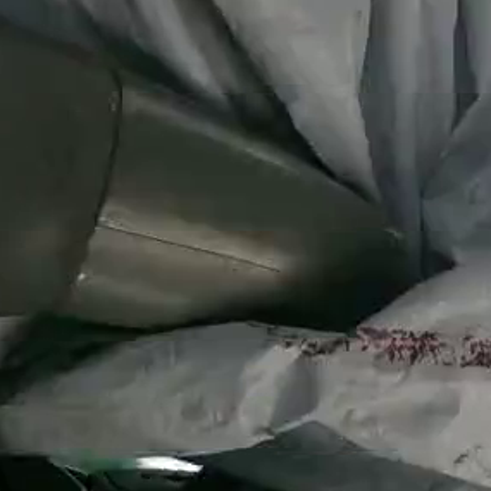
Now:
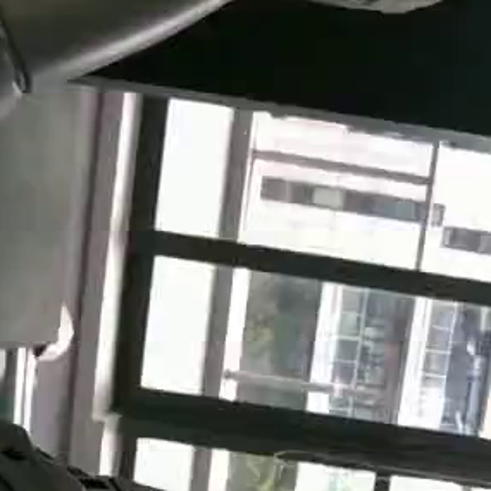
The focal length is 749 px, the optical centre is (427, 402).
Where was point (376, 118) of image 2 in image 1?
out of view
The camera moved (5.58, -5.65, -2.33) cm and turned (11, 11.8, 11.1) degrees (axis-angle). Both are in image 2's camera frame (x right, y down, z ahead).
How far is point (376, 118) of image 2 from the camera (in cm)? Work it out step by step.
In image 1: out of view, so can't triangulate
Depth by eye ≈ 37.4 cm
